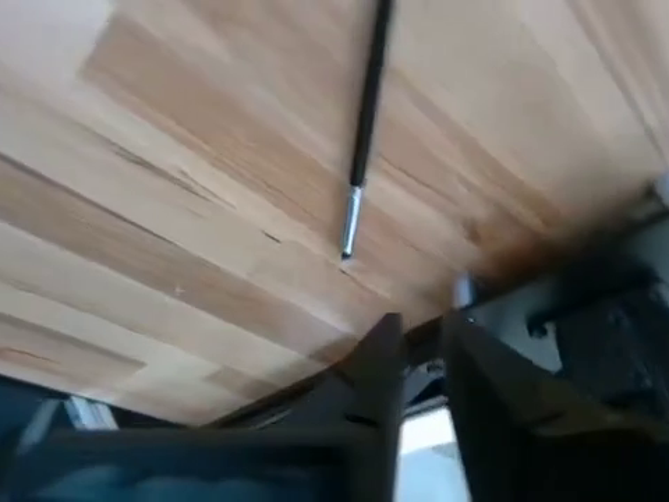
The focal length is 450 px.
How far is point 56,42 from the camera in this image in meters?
0.15

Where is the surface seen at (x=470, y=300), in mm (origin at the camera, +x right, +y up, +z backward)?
(70, -25, -225)

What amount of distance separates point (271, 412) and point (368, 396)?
0.32 m

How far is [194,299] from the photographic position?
0.864 feet

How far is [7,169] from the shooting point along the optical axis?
0.20 m

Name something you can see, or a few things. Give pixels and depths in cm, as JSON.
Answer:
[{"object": "paintbrush", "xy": [365, 126], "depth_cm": 16.4}]

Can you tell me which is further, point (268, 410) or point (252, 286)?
point (268, 410)

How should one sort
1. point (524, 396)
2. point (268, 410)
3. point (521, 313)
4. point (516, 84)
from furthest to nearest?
point (268, 410)
point (521, 313)
point (516, 84)
point (524, 396)

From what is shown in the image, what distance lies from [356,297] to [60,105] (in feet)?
0.52

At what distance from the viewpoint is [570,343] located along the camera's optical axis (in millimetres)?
176

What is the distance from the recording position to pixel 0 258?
24.5 cm

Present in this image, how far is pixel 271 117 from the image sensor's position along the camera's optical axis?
16.8cm

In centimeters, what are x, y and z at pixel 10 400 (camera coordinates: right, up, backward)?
(-24.8, -11.5, -37.5)

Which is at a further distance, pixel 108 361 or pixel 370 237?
pixel 108 361

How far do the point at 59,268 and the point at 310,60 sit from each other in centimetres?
18.1

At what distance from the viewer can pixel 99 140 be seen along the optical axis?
0.595 feet

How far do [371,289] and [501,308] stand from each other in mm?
70

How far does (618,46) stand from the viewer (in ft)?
0.44
